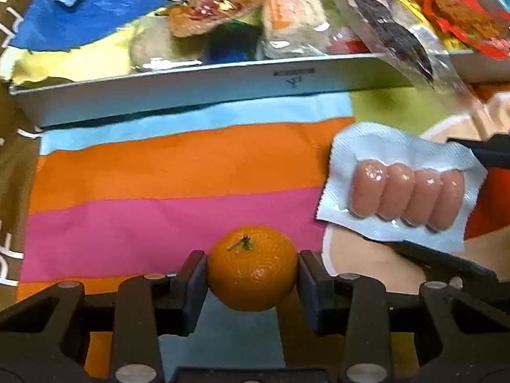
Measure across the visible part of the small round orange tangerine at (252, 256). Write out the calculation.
Physical span ≈ 3.2 cm
Edge pixels: (252, 225), (252, 312)
Span in the image = 312 - 225 = 87 px
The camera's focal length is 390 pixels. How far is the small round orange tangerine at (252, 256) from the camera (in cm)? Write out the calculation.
Distance = focal length · physical span / span in the image = 390 · 3.2 / 87 = 14.3 cm
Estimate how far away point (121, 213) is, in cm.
20.0
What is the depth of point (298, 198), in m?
0.21
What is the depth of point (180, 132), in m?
0.23
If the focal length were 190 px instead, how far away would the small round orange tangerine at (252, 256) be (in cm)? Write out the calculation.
Distance = focal length · physical span / span in the image = 190 · 3.2 / 87 = 7.0 cm
